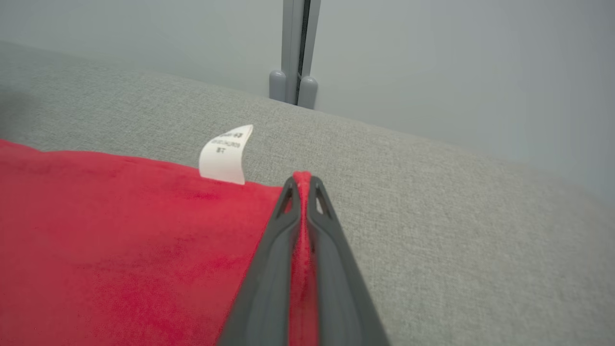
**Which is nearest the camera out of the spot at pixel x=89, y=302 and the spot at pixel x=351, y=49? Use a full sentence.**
Checking the spot at pixel x=89, y=302 against the spot at pixel x=351, y=49, the one with less depth is the spot at pixel x=89, y=302.

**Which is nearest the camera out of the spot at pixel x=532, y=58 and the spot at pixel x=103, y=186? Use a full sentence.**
Checking the spot at pixel x=532, y=58 against the spot at pixel x=103, y=186, the one with less depth is the spot at pixel x=103, y=186.

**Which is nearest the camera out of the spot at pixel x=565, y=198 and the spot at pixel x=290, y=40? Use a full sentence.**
Checking the spot at pixel x=565, y=198 against the spot at pixel x=290, y=40, the one with less depth is the spot at pixel x=565, y=198.

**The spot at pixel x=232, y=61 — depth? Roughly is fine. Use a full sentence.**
The spot at pixel x=232, y=61 is at a depth of 51 centimetres.

